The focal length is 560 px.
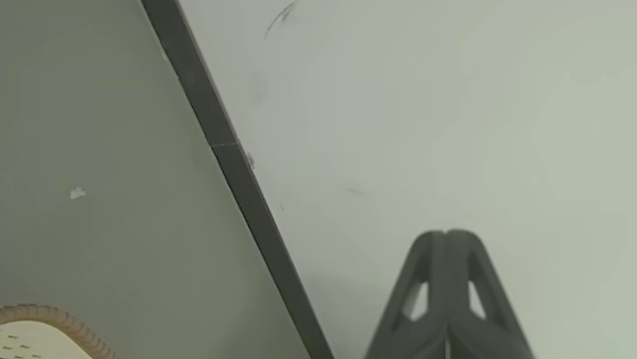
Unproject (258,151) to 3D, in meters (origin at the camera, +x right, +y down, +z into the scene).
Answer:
(-0.078, -0.040, 0.813)

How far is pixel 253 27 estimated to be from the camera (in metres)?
0.707

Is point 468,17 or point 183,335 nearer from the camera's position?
point 468,17

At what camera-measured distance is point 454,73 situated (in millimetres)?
650

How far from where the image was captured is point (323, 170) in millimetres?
796

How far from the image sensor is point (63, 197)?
0.607 meters

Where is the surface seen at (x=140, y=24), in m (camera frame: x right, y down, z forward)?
(-0.206, -0.186, 0.722)

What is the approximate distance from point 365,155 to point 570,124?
274 mm

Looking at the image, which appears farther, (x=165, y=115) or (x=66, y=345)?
(x=165, y=115)

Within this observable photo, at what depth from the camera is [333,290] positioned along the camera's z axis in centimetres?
92.3

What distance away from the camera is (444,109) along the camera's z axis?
68.2cm

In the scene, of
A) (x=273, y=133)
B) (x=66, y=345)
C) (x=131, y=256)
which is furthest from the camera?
(x=273, y=133)

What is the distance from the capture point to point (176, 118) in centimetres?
76.5

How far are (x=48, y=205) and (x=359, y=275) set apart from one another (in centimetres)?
45.0

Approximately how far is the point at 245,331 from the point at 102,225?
295 millimetres

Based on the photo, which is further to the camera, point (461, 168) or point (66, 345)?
point (461, 168)

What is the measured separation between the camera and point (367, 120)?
0.728 meters

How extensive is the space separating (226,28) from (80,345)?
0.417 metres

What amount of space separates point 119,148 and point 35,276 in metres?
0.165

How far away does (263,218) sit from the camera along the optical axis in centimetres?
87.9

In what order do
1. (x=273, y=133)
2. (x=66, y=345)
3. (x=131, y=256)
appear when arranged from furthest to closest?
(x=273, y=133) > (x=131, y=256) > (x=66, y=345)

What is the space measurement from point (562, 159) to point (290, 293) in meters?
0.503

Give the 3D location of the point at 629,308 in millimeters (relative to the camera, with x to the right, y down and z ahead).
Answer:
(459, 196, 753)
